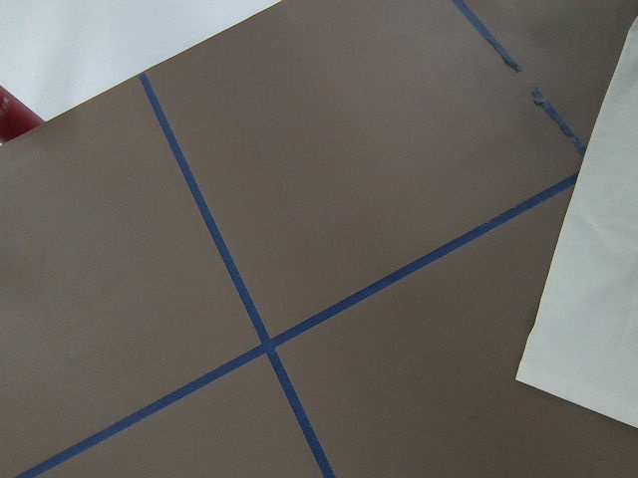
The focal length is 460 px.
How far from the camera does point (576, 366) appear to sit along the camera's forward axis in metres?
0.445

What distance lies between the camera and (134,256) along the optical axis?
1.759ft

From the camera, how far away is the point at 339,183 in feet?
1.745

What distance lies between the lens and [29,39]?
734 mm

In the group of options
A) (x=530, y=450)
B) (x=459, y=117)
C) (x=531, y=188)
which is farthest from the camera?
(x=459, y=117)

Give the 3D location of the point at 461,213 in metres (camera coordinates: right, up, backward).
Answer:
(0.154, 0.031, -0.504)

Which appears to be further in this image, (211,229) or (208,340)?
(211,229)

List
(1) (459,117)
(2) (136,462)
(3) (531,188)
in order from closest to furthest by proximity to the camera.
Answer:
1. (2) (136,462)
2. (3) (531,188)
3. (1) (459,117)

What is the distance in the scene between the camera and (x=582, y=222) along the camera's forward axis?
0.485 meters

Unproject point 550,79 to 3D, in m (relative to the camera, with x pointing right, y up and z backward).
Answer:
(0.269, 0.190, -0.539)

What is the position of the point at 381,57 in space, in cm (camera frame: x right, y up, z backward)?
(7.7, 23.0, -57.7)

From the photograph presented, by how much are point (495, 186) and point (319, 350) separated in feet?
0.855

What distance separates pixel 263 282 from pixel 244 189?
0.115m

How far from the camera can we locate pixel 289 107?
571 millimetres

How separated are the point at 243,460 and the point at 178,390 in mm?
98

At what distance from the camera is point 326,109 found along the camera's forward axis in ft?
1.850

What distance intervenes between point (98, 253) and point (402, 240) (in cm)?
35.1

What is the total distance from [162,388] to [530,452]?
367 millimetres

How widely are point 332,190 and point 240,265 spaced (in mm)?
134

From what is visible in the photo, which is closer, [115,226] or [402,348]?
[402,348]

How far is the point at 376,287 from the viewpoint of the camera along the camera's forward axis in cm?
49.2

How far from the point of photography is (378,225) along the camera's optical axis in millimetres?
511
